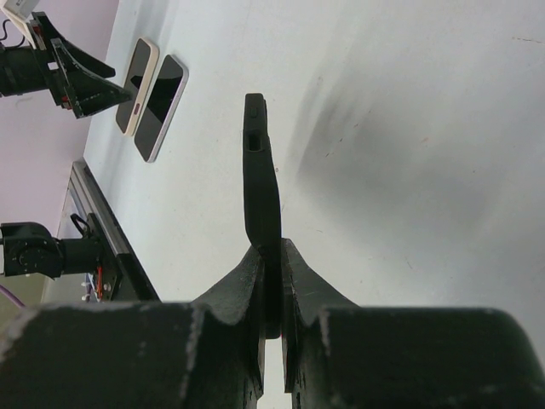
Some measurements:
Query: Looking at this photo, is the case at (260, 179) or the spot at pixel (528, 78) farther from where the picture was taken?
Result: spot at pixel (528, 78)
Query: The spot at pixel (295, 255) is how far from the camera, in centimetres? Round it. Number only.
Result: 12
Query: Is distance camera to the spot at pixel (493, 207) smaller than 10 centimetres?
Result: no
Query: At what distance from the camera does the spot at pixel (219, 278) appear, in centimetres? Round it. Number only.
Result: 36
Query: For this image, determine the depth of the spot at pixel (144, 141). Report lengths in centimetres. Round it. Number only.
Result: 50
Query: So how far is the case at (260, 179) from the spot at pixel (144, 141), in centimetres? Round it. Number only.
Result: 43
